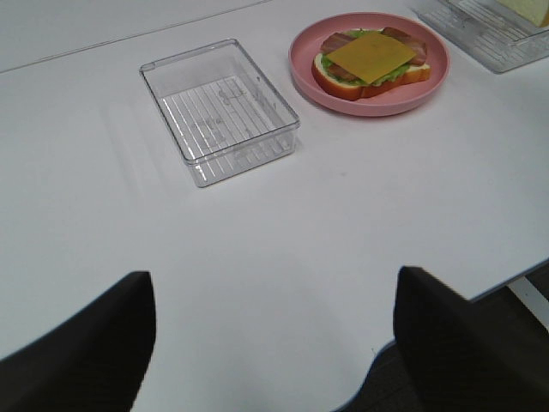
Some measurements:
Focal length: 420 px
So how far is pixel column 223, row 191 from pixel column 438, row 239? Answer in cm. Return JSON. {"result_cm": 22.5}
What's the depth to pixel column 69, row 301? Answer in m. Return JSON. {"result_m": 0.385}
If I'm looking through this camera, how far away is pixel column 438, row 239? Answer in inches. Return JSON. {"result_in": 16.3}
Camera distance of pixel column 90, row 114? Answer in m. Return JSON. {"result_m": 0.553}
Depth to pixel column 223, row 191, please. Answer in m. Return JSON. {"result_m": 0.462}
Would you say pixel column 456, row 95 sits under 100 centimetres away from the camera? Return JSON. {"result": true}
